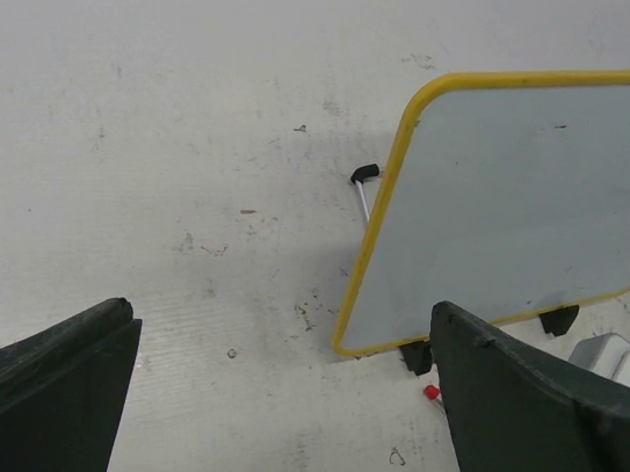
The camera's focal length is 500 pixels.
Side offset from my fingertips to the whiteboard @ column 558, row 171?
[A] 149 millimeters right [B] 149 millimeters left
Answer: A
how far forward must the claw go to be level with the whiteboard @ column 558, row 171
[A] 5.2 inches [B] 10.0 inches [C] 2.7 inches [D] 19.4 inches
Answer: A
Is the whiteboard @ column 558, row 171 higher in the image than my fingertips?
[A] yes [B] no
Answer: A
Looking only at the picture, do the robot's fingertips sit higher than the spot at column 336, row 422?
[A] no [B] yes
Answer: B
